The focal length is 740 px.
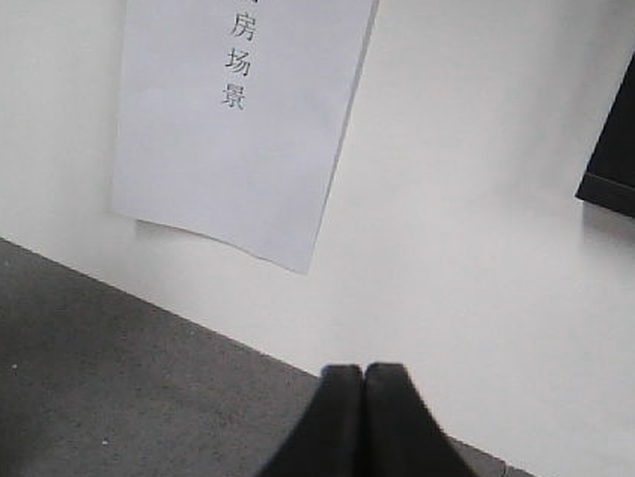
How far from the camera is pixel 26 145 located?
802mm

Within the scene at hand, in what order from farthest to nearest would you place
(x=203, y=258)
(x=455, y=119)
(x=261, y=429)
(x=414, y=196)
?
(x=203, y=258)
(x=261, y=429)
(x=414, y=196)
(x=455, y=119)

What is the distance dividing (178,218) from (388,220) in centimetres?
21.7

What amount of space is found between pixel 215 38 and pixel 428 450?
60.1 centimetres

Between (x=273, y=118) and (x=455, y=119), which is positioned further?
(x=273, y=118)

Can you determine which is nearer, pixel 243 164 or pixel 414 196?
pixel 414 196

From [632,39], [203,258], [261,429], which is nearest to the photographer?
[632,39]

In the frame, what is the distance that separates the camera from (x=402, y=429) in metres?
0.09

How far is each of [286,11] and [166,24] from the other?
11.2 cm

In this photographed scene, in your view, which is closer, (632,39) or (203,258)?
(632,39)

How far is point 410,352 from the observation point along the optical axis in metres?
0.70

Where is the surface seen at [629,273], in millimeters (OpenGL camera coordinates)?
(248, -28, -580)

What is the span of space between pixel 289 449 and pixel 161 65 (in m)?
0.62

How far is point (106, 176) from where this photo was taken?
0.78 metres

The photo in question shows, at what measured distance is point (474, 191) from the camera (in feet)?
2.01

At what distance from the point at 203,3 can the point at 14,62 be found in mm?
240

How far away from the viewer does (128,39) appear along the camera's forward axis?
669 millimetres

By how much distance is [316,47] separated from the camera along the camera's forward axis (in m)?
0.62

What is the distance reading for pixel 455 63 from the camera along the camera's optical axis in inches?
22.68

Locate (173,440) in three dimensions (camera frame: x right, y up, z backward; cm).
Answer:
(-12.3, -17.5, -66.3)

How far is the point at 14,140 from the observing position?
80.7 cm

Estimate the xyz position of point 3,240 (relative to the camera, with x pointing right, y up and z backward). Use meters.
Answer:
(-0.352, -0.002, -0.879)

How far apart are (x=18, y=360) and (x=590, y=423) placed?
20.62 inches
